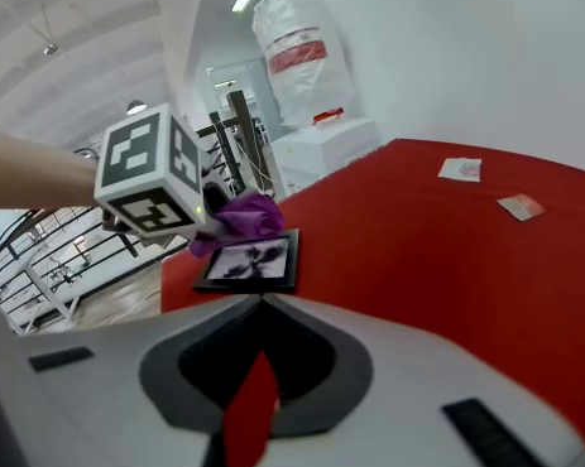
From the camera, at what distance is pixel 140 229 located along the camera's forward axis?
131 millimetres

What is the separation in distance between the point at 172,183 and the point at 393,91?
716mm

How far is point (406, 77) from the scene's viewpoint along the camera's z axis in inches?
17.36

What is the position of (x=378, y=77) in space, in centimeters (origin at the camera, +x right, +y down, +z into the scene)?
(31.4, -50.2, 50.1)

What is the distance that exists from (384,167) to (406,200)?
0.536 feet

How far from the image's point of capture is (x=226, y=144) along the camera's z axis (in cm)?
178.0

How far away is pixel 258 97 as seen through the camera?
3534mm

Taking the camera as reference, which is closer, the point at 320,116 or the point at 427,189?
the point at 427,189

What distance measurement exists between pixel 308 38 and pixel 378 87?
0.955 ft

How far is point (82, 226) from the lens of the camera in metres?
1.920

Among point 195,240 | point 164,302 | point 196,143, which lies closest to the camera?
point 196,143

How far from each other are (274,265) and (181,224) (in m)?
0.156

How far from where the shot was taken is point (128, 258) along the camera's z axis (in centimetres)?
183.1

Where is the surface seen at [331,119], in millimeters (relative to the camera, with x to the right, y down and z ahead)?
(138, -362, 552)

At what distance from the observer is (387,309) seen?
194 mm

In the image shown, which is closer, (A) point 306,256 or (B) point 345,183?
(A) point 306,256

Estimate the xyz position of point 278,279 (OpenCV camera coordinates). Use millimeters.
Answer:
(-17, 59, 247)

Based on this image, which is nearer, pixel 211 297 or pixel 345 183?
pixel 211 297

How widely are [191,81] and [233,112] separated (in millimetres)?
2081

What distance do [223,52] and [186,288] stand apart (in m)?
4.555

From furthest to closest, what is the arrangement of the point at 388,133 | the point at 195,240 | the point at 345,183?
the point at 388,133, the point at 345,183, the point at 195,240

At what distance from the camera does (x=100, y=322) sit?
117.8 cm

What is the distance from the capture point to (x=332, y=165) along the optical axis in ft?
1.796
